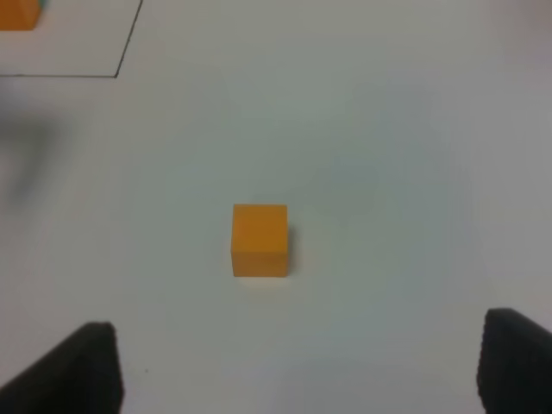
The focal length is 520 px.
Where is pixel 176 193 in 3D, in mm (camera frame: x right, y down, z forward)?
(-84, -12, 434)

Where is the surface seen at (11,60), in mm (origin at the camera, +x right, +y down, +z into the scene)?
(-266, -147, 531)

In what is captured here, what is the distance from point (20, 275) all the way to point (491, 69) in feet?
1.546

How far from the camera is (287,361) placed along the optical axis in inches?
13.77

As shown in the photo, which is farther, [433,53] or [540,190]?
[433,53]

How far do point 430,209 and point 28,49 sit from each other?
0.427 meters

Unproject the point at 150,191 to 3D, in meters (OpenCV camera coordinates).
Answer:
(-0.105, -0.013, 0.434)

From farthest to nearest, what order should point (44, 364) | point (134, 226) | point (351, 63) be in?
point (351, 63), point (134, 226), point (44, 364)

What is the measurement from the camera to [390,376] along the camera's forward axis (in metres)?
0.345

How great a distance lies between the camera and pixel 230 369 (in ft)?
1.134

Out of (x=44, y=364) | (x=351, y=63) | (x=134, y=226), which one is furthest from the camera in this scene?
(x=351, y=63)

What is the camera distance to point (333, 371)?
13.63 inches

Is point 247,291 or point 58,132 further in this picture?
point 58,132

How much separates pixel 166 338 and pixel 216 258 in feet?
0.229

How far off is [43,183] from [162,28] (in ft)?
0.751

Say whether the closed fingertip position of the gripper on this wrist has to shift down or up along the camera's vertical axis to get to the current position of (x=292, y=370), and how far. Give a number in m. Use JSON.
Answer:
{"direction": "down", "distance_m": 0.077}

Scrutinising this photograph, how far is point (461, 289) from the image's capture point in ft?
1.263

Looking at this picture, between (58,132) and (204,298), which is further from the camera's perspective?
(58,132)

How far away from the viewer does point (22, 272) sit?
38.7 cm

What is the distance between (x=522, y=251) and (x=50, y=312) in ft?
1.144

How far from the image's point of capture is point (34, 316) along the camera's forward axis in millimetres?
366

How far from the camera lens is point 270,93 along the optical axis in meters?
0.510

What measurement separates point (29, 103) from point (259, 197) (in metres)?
0.240

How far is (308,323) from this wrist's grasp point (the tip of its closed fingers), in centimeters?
25.2

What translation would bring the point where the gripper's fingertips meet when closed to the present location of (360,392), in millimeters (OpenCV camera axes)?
(51, 89, 218)

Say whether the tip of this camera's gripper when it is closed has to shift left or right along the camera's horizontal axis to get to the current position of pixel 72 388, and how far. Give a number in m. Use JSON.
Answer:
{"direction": "left", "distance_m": 0.039}

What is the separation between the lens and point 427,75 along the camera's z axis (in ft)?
1.743
